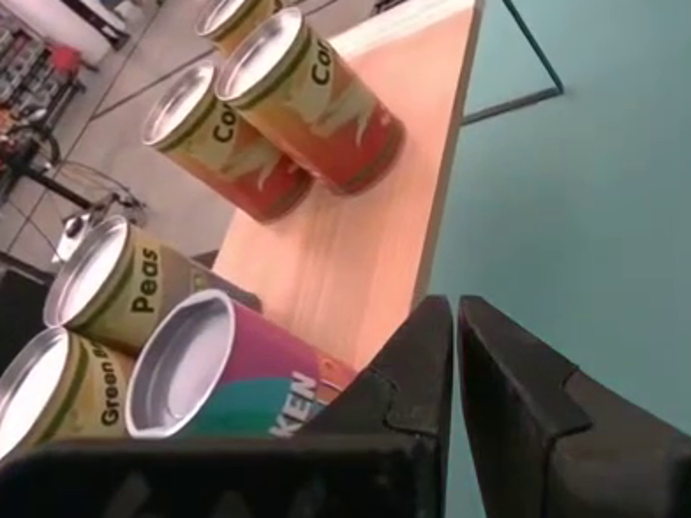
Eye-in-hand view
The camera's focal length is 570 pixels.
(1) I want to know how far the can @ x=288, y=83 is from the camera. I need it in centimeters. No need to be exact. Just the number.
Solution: 30
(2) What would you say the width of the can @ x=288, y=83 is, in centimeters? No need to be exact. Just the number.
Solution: 6
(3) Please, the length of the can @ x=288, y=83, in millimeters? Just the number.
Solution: 113
